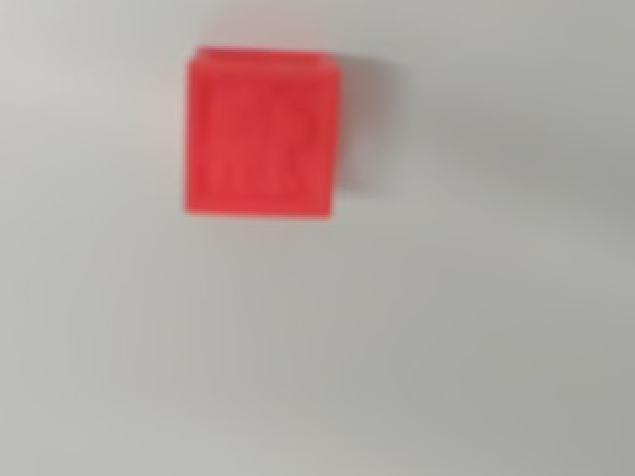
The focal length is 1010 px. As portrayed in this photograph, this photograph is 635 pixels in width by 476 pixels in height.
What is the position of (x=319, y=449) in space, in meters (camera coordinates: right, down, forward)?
(0.001, 0.094, 0.446)

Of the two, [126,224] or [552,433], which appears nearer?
[126,224]

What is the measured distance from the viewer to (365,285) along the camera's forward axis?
42.7cm

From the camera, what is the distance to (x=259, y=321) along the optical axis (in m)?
0.429

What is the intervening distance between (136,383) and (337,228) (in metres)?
0.111

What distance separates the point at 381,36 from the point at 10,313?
19.3cm

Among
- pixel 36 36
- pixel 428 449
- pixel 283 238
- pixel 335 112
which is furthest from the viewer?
pixel 428 449

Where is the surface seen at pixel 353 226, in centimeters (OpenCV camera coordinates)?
(1.5, -0.5, 42.0)

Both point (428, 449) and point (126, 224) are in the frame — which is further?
point (428, 449)

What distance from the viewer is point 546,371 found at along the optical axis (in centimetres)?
44.0

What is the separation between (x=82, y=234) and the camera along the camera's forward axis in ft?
1.365

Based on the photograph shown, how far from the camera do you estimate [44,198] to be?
41.1 cm

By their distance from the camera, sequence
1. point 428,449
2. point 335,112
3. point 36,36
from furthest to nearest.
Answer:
point 428,449, point 36,36, point 335,112

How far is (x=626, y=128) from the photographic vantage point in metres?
0.413

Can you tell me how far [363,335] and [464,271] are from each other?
0.051 metres

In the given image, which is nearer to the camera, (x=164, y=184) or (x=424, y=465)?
(x=164, y=184)

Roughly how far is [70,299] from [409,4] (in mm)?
185

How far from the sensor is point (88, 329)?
0.427 meters

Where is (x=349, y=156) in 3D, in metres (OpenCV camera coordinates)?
(0.013, -0.033, 0.412)

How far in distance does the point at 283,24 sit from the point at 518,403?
191 mm

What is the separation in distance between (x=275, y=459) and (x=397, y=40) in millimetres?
188

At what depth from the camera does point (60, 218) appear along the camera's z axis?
1.358ft

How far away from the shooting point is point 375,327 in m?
0.432
